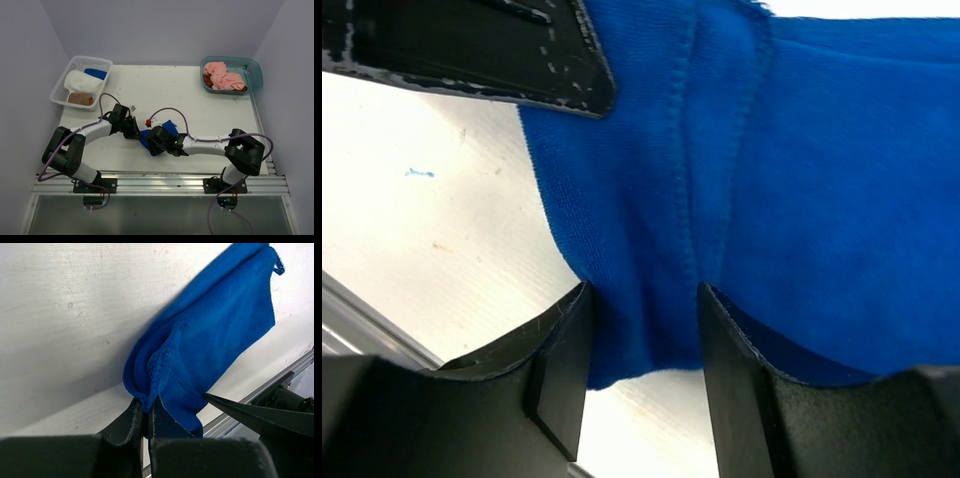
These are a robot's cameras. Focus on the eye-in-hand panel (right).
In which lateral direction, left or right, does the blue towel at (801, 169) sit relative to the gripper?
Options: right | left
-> right
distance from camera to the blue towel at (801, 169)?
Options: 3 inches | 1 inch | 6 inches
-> 6 inches
